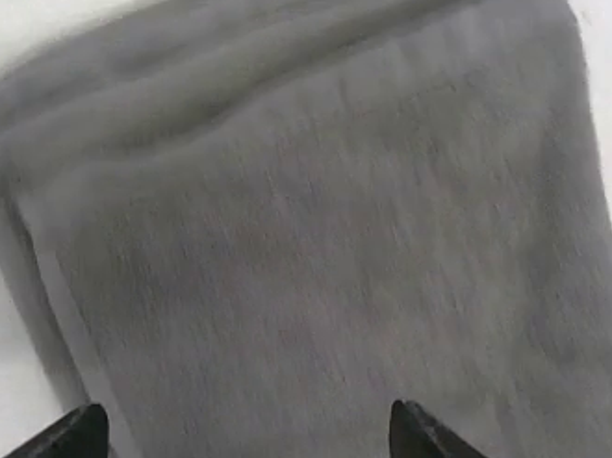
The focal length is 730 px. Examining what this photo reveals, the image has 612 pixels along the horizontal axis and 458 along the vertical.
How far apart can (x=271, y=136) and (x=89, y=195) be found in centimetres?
5.6

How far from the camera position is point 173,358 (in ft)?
0.73

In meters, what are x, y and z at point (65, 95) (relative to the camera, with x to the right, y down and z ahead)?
(-0.066, -0.036, 0.201)

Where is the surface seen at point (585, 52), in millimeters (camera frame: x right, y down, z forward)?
(95, -59, 252)

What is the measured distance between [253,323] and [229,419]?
3.3 cm

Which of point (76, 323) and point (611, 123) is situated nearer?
point (76, 323)

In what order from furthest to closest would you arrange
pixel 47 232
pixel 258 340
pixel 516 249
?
pixel 516 249 → pixel 258 340 → pixel 47 232

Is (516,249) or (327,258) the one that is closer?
(327,258)

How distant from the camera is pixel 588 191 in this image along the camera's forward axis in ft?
0.86

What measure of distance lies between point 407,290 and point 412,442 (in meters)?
0.12

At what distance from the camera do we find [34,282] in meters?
0.20

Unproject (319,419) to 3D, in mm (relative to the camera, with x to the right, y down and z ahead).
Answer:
(5, 65, 241)

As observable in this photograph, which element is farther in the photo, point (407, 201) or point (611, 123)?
point (611, 123)

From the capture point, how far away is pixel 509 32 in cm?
24.1

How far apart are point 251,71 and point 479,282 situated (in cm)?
10.7

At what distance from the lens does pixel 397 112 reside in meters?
0.23

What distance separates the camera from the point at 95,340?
0.21m

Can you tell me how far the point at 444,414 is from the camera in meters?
0.26

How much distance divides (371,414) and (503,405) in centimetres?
5.3

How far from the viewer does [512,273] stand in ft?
0.84

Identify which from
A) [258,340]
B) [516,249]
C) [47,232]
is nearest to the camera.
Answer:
[47,232]

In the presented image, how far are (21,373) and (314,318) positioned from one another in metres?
0.09

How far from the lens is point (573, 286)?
26.7 centimetres
